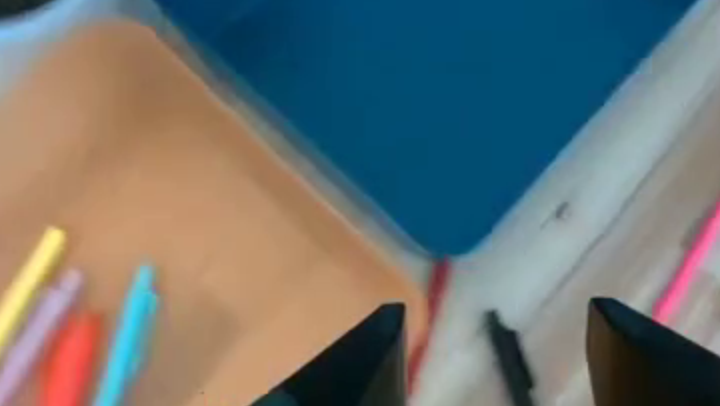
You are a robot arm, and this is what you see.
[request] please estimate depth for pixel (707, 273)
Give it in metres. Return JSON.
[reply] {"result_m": 0.322}
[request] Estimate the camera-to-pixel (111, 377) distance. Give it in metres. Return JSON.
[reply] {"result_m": 0.302}
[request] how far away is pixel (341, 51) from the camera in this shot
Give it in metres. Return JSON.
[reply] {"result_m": 0.350}
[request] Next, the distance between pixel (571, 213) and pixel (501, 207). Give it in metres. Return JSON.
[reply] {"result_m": 0.039}
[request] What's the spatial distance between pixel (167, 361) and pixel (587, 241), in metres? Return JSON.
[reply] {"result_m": 0.214}
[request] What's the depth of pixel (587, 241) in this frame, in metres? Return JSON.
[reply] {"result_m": 0.326}
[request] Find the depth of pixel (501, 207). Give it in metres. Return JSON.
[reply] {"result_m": 0.325}
